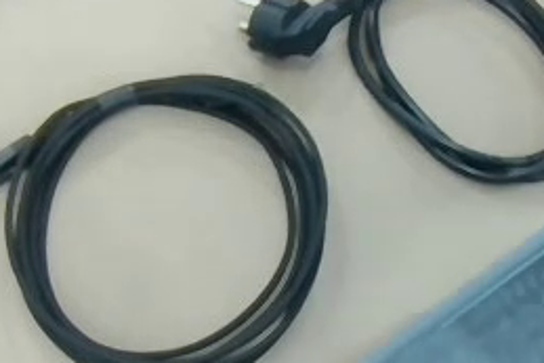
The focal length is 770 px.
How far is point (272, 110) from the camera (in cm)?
43.0
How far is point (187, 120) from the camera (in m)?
0.45
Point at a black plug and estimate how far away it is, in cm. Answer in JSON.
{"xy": [286, 26], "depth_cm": 43.6}
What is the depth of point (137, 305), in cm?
41.3
